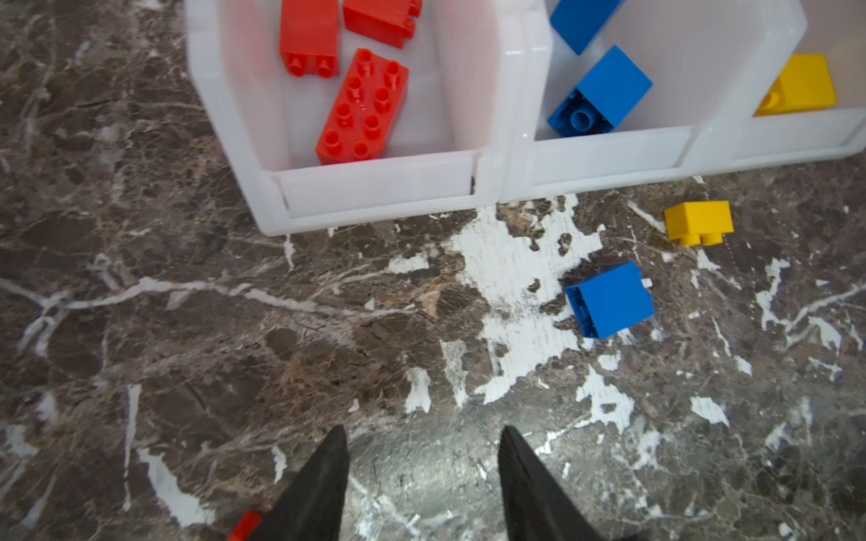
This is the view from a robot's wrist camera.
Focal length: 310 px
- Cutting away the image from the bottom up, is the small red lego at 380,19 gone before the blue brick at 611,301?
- No.
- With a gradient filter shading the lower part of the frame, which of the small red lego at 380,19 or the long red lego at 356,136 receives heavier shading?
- The long red lego.
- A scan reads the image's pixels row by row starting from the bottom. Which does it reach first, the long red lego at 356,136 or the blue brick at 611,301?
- The blue brick.
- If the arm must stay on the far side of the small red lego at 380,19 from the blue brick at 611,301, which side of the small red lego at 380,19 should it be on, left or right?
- Left.
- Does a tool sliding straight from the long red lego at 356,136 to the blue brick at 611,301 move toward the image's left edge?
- No.
